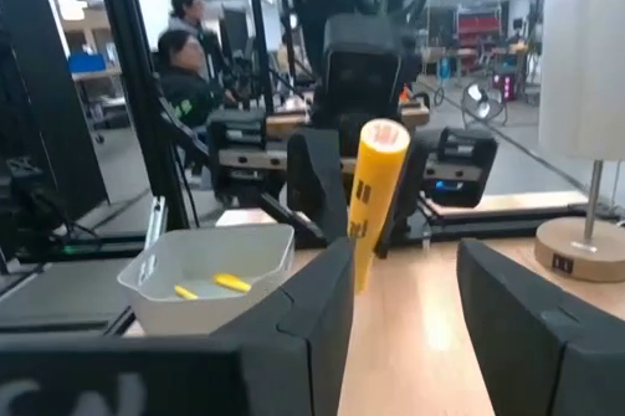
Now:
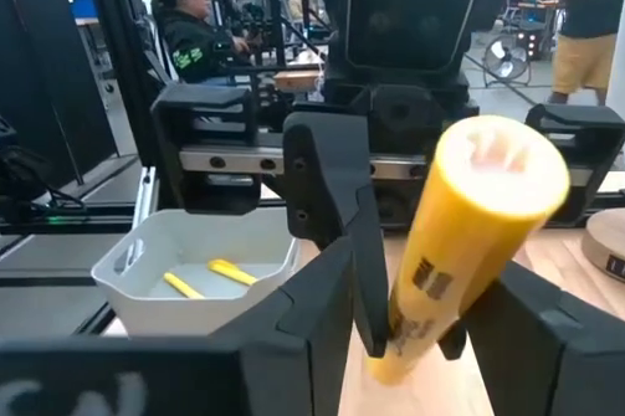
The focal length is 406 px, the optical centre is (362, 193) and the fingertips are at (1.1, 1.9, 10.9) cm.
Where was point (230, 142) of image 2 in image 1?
[251, 147]
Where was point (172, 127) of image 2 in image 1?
[214, 135]
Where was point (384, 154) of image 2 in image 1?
[349, 157]
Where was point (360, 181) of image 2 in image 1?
[333, 168]
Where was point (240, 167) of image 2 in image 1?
[257, 163]
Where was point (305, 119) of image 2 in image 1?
[301, 131]
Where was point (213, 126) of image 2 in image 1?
[238, 138]
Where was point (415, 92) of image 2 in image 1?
[366, 114]
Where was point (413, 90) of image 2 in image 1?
[364, 112]
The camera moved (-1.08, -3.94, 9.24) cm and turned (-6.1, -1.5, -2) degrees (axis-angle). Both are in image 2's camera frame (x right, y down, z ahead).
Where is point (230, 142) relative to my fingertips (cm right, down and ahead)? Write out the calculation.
Same point in image 1: (251, 147)
Lens distortion: small
Without the rotation = (251, 147) rotated by (6.1, 1.5, 2) degrees = (263, 99)
Disparity in y = 99 − 142 = -43 px
Pixels from centre = 99 − 193 = -94 px
Depth = (focal length × move down − pixels from centre × move ahead) / disparity = (406 × (-3.94) − (-94) × 9.24) / (-43) = (-1599.64 − (-868.56)) / (-43) = -731.08 / (-43) = 17.0 cm
Right of the camera = (x − centre x) × depth / focal length = (230 − 362) × 17.0 / 406 = -5.5 cm
Down from the camera = (y − centre y) × depth / focal length = (142 − 193) × 17.0 / 406 = -2.1 cm
From the fingertips = (right, down, depth) − fingertips = (-5.5, -2.1, 17.0) − (1.1, 1.9, 10.9) = (-6.6, -4.0, 6.1) cm
Between the fingers? no
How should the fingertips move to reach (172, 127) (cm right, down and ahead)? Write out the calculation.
Same point in image 1: (214, 135)
Lens distortion: small
Without the rotation = (214, 135) rotated by (6.1, 1.5, 2) degrees = (226, 86)
Disparity in x = 226 − 172 = 54 px
Pixels from centre = 226 − 362 = -136 px
Depth = (focal length × move right − pixels from centre × move ahead) / disparity = (406 × (-1.08) − (-136) × 9.24) / 54 = (-438.48 − (-1256.64)) / 54 = 818.16 / 54 = 15.2 cm
Right of the camera = (x − centre x) × depth / focal length = (172 − 362) × 15.2 / 406 = -7.1 cm
Down from the camera = (y − centre y) × depth / focal length = (127 − 193) × 15.2 / 406 = -2.5 cm
From the fingertips = (right, down, depth) − fingertips = (-7.1, -2.5, 15.2) − (1.1, 1.9, 10.9) = (-8.2, -4.4, 4.3) cm
Between the fingers? no
